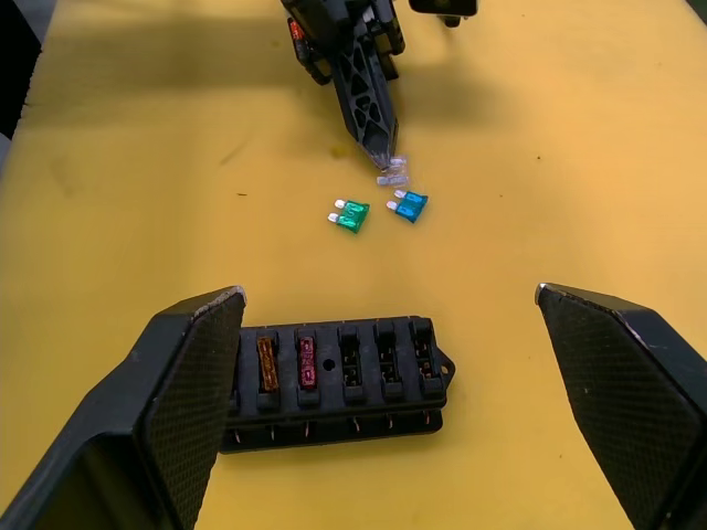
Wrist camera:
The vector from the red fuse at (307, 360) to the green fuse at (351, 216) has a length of 9.3 cm.
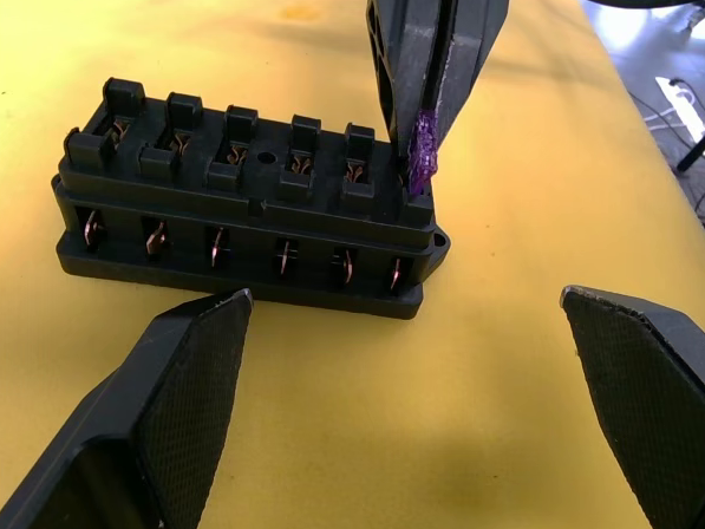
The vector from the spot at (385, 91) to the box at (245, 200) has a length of 4.7 cm.
